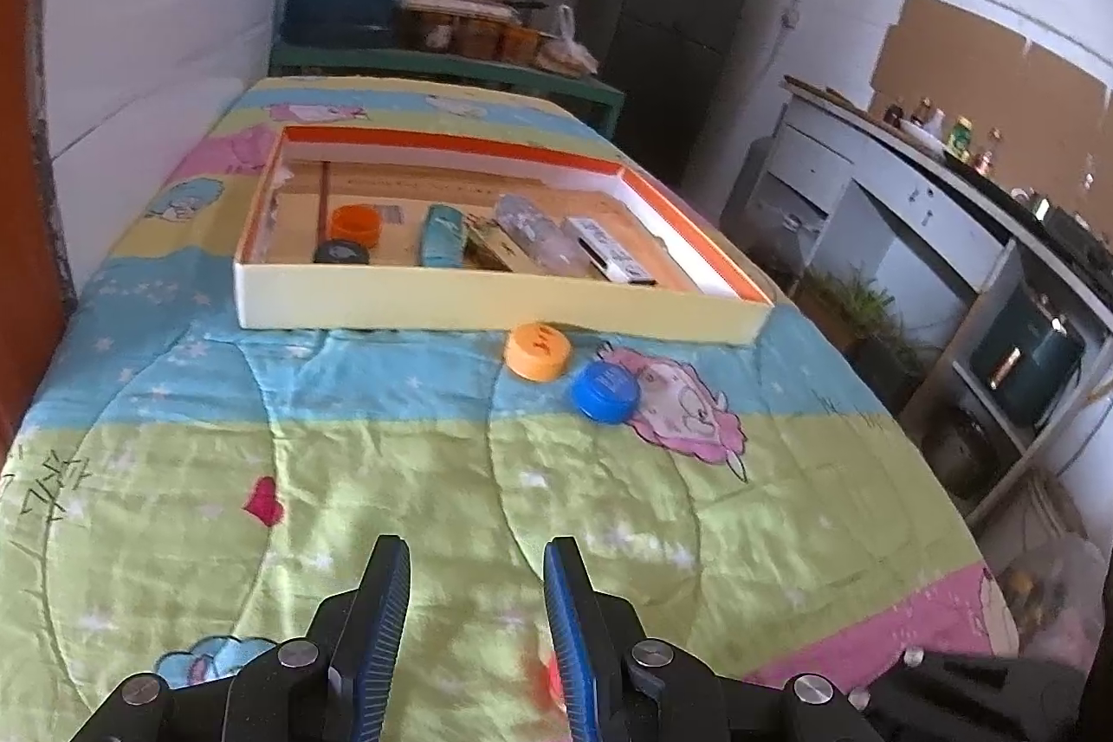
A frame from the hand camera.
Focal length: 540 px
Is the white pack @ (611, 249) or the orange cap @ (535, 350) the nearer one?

The orange cap

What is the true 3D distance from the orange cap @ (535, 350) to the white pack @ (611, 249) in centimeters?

Roughly 13.6 centimeters

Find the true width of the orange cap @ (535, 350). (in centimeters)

Roughly 3.0 centimeters

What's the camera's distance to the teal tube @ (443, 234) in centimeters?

Roughly 29.1 centimeters

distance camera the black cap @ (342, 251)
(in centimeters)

Roughly 26.2 centimeters

